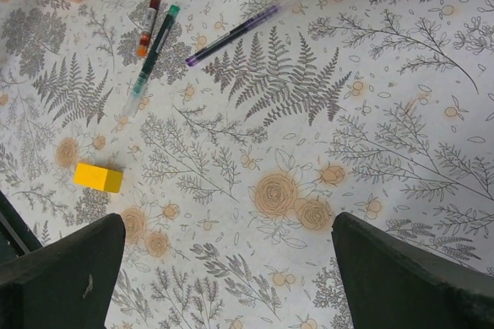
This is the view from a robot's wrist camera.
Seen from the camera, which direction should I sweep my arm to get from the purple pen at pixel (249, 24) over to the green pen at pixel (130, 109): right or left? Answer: left
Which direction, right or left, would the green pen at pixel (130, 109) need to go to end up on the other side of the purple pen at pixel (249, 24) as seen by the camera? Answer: right
